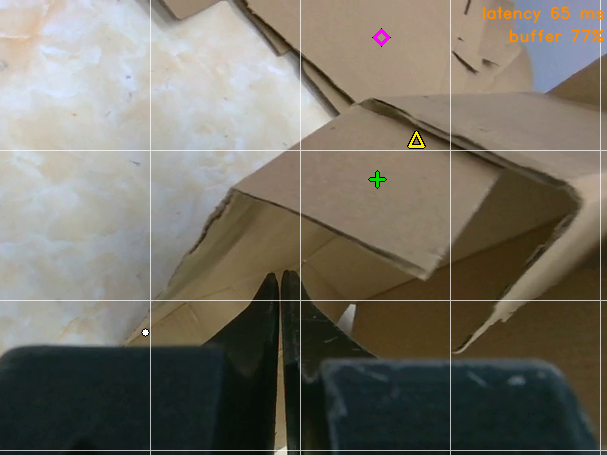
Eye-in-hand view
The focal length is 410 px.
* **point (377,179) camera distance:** 9 centimetres
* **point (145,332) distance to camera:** 22 centimetres
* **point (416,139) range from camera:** 10 centimetres
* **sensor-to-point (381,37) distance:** 39 centimetres
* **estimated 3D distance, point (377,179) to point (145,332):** 17 centimetres
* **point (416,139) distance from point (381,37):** 33 centimetres
